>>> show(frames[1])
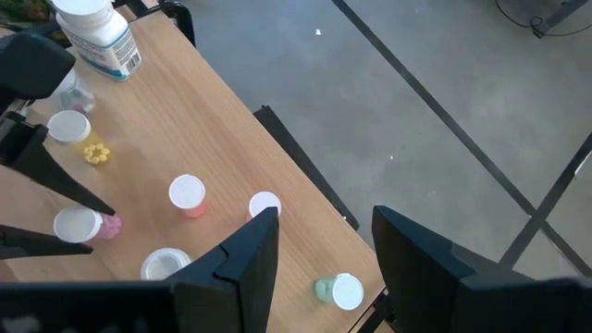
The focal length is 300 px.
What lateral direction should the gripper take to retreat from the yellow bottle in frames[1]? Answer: right
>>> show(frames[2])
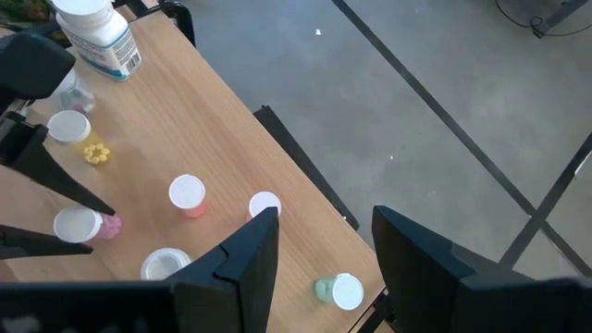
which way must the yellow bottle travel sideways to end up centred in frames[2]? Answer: right
